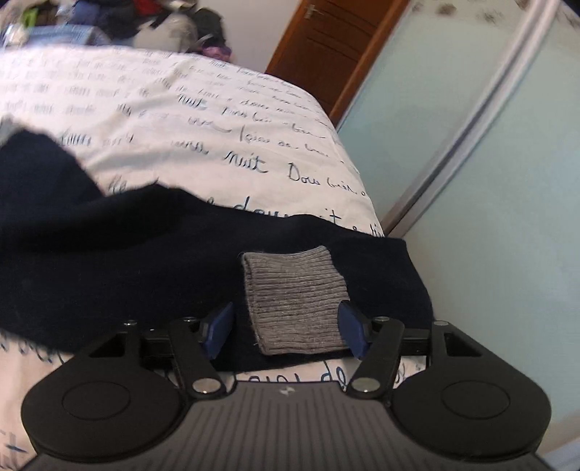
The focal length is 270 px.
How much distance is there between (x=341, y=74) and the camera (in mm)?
2059

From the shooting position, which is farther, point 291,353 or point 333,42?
point 333,42

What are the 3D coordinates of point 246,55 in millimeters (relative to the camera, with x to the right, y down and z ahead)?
(-349, -1594, 1899)

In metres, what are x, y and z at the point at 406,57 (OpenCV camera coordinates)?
(0.490, -0.756, 0.841)

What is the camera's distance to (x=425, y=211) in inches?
26.24

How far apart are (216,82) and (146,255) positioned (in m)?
0.393

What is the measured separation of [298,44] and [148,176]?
2297 millimetres

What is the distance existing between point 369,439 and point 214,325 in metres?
0.077

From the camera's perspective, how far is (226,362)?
128 mm

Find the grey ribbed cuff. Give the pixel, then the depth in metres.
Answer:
(295, 300), 0.160 metres

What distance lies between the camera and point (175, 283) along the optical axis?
5.59 inches

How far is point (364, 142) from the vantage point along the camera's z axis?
3.470 feet

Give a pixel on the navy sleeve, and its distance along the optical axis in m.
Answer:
(126, 254), 0.139 m

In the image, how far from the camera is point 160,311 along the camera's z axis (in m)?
0.129

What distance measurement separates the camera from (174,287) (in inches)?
5.55

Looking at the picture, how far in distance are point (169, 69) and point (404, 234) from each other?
715 mm

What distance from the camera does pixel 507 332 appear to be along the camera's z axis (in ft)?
1.250

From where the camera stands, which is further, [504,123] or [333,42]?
[333,42]

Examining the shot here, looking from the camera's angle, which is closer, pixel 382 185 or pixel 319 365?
pixel 319 365
